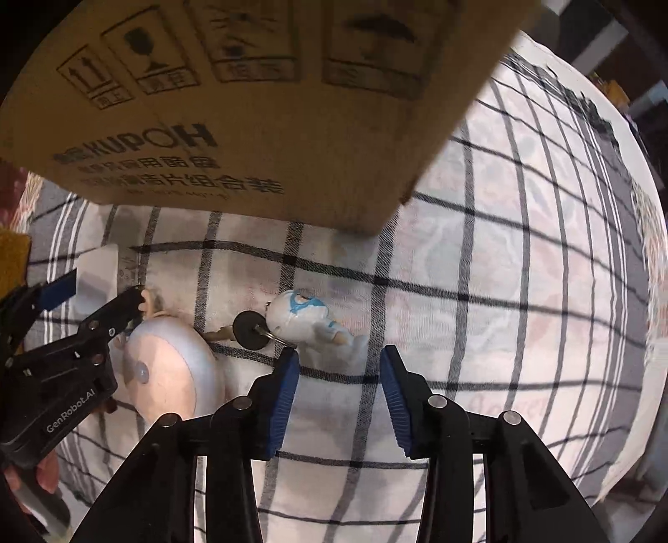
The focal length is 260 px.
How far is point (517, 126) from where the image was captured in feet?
0.525

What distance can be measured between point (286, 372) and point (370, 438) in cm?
7.9

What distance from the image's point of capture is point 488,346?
0.142 meters

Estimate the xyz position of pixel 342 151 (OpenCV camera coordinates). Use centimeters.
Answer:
(0.1, -3.5, 6.0)

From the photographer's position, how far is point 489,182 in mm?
151

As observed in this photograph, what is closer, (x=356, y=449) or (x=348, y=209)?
(x=348, y=209)

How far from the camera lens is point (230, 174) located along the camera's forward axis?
0.270ft

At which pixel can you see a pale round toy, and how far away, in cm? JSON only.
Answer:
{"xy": [167, 372], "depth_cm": 10.2}

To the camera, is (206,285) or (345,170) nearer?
(345,170)

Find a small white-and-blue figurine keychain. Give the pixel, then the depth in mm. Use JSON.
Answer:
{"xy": [309, 322], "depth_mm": 111}

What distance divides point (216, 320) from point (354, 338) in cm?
8.0

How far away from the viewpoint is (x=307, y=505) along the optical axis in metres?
0.128

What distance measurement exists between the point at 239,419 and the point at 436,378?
0.115 m

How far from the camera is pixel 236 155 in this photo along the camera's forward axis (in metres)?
0.067

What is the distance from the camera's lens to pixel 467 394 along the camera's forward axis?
139mm

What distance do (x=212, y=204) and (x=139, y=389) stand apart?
0.362ft

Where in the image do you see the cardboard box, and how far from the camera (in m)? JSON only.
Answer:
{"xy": [251, 105], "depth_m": 0.044}

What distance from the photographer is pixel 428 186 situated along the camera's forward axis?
0.486ft

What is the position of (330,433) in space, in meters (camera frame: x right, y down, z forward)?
(-0.004, 0.085, 0.134)

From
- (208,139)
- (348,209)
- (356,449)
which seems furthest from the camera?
(356,449)
